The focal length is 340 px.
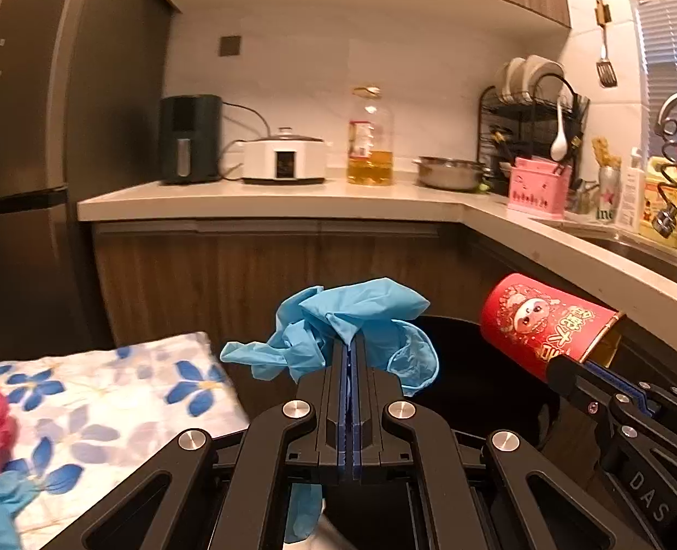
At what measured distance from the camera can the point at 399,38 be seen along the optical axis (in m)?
1.078

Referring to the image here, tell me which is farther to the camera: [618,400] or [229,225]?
[229,225]

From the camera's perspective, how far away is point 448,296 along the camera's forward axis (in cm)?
85.0

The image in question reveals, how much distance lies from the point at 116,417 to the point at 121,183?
862 mm

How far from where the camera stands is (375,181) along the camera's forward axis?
1.052 metres

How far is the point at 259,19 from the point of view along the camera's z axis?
3.283 feet

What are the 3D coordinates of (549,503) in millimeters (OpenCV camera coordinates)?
(46, 52, 50)

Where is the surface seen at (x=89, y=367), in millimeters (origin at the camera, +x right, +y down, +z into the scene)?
(-333, 126, 341)

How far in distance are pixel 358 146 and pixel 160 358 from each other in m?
0.872

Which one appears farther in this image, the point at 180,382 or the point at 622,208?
the point at 622,208

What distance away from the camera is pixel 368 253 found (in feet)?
2.597

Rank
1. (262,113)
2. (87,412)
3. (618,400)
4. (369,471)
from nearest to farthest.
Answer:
1. (369,471)
2. (618,400)
3. (87,412)
4. (262,113)

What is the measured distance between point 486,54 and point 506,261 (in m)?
1.106

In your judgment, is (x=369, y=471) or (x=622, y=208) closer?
(x=369, y=471)

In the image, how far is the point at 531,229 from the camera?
478 millimetres

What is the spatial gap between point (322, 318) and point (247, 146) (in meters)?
0.944

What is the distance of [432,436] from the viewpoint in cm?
7.0

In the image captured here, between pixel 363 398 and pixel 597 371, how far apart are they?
113 millimetres

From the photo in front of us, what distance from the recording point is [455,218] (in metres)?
0.755

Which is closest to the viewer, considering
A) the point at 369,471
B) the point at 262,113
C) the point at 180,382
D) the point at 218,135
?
the point at 369,471

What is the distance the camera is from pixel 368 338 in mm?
130

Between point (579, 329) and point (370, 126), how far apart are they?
990mm

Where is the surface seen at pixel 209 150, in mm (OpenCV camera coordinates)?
(-427, -404, 979)
